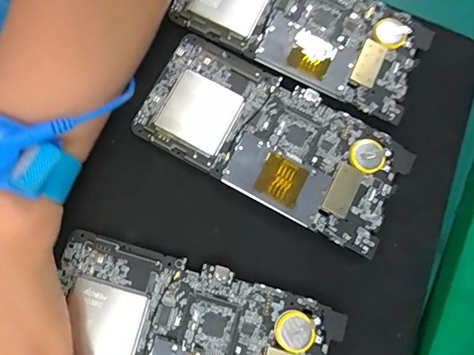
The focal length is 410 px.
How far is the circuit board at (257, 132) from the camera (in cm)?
24.1
